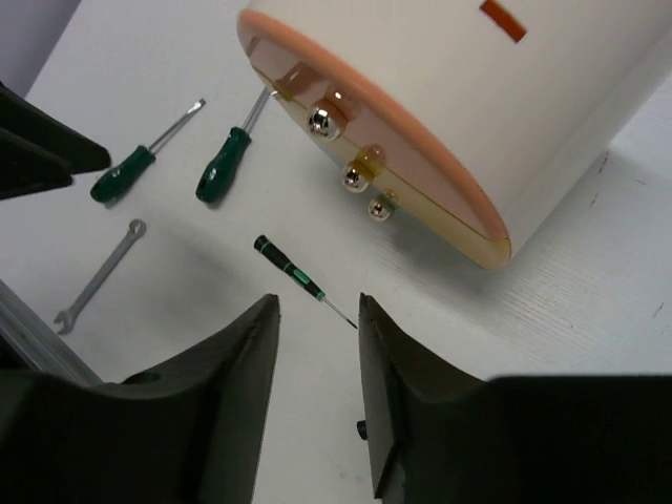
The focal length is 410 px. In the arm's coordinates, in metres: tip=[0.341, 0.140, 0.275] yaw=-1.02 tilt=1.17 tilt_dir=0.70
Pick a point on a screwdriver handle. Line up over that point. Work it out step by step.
Screwdriver handle: pixel (217, 177)
Going straight down, the gripper lands at: (421, 343)
Gap right in the image ≈ -0.223 m
Gap up in the image ≈ 0.190 m
Image right, in the arm's axes = (cos(yaw), sin(yaw)) = (cos(-1.02), sin(-1.02)) = (0.523, -0.852)
Image up, in the arm's axes = (-sin(yaw), cos(yaw)) = (0.852, 0.523)
Move = gap right · image right + gap up · image up = -0.223 · (0.523, -0.852) + 0.190 · (0.852, 0.523) = (0.045, 0.289) m
Target = tip + move = (0.341, 0.140) + (0.045, 0.289) = (0.386, 0.429) m
Length of the move = √(0.045² + 0.289²) = 0.292 m
Lined up already (within 0.02 m)? 0.292 ≥ 0.02, so no
